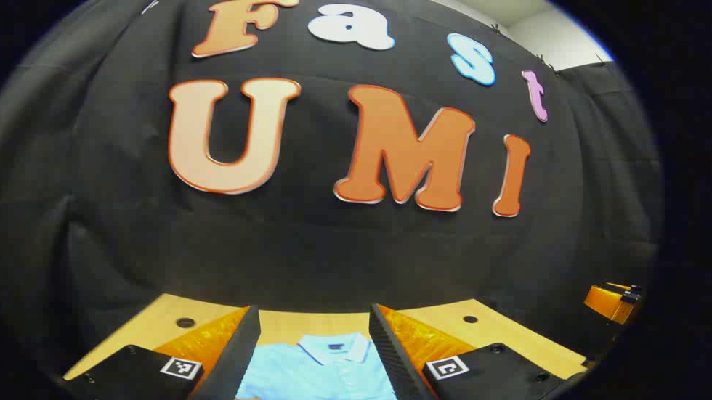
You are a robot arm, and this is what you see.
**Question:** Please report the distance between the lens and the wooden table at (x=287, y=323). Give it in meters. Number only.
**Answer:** 0.526

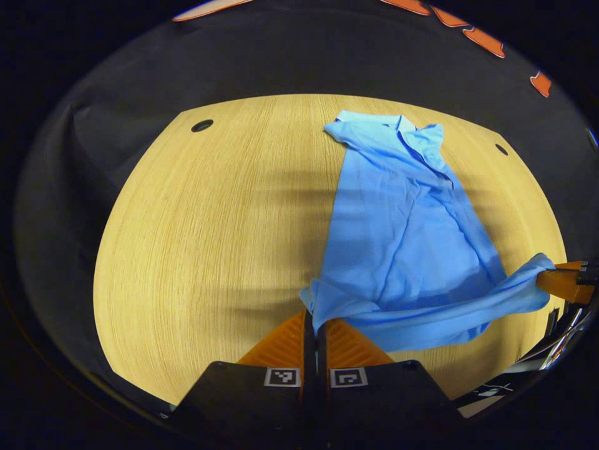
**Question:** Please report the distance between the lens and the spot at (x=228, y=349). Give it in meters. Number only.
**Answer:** 0.171

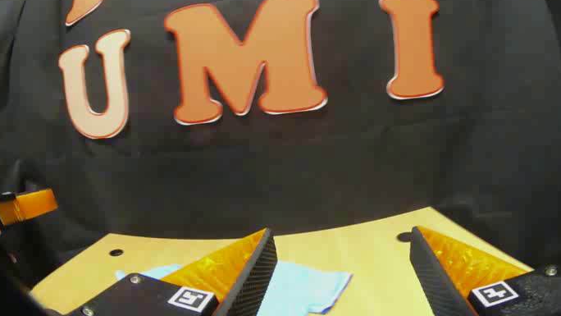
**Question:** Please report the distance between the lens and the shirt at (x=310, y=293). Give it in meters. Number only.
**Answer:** 0.438

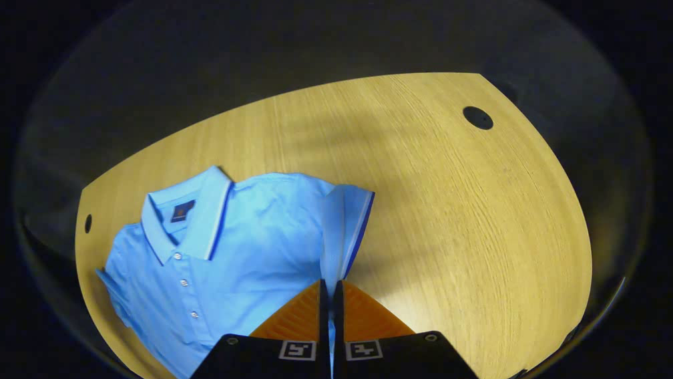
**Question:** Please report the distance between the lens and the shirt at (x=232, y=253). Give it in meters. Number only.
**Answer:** 0.193

